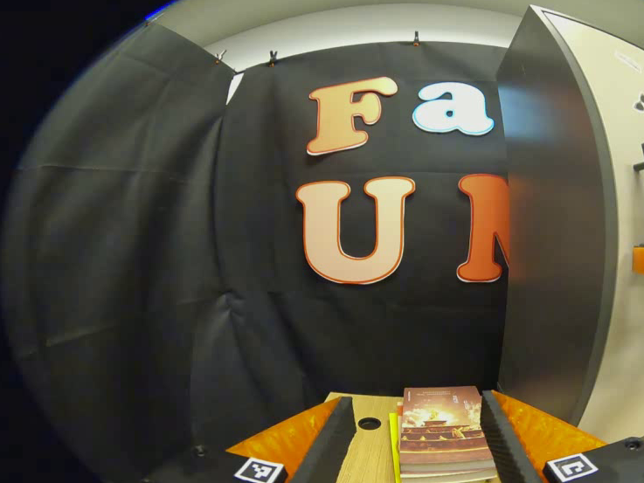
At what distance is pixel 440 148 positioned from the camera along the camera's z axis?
0.676 metres

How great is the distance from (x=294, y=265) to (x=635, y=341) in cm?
78.2

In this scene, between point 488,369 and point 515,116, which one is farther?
point 488,369

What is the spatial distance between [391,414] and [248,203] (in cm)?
76.6

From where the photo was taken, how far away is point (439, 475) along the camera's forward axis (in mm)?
251

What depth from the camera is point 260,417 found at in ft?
2.390

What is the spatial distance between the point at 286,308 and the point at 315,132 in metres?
0.603

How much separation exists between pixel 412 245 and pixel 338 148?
38.6 centimetres

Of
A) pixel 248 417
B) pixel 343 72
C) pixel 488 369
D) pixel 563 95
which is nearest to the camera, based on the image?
pixel 563 95

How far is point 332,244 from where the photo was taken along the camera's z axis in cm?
75.4

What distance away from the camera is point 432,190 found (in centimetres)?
66.4

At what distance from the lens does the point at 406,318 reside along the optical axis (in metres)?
0.661

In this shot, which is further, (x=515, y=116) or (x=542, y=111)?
(x=515, y=116)

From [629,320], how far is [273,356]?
0.865 m

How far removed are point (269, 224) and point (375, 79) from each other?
62.5 centimetres

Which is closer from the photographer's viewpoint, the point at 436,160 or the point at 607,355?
the point at 607,355

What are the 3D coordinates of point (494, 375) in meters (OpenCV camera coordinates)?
(0.433, 0.404, 0.552)

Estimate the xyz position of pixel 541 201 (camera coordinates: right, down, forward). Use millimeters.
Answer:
(314, -81, 316)

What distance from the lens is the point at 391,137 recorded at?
0.733 meters

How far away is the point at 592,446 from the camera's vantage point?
0.112ft

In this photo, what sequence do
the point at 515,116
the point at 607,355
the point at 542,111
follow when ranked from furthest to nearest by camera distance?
the point at 515,116, the point at 542,111, the point at 607,355

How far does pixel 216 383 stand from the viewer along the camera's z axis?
2.192ft

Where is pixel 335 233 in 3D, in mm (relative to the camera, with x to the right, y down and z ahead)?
(37, -24, 752)
